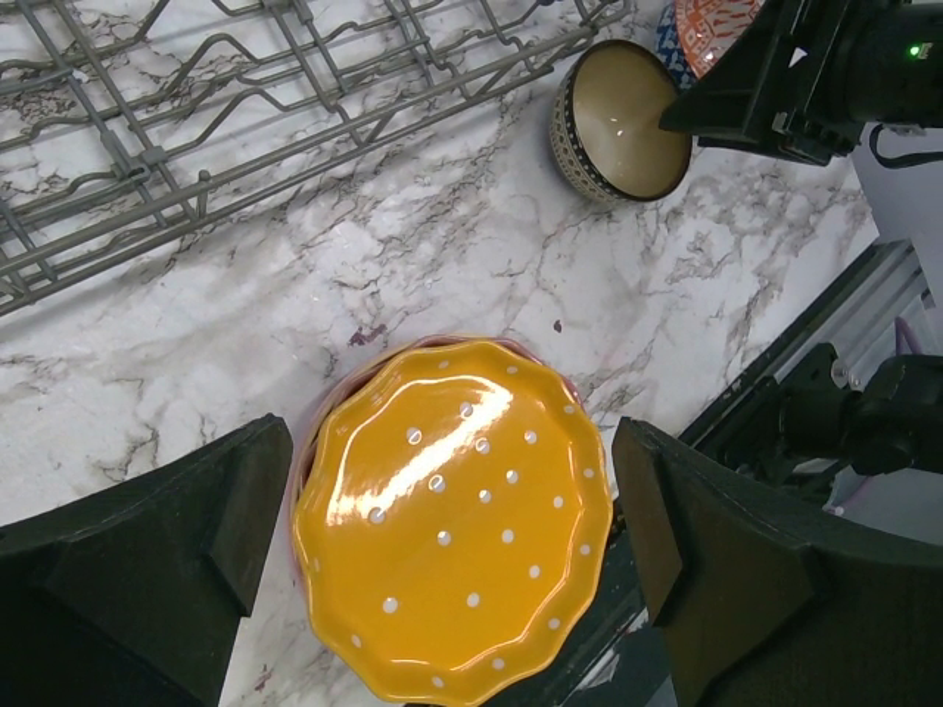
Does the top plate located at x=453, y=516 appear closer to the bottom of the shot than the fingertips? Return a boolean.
true
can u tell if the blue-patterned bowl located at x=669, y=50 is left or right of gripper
right
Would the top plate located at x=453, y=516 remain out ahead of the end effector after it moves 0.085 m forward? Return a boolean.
false
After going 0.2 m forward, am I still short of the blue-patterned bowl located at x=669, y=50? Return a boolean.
true
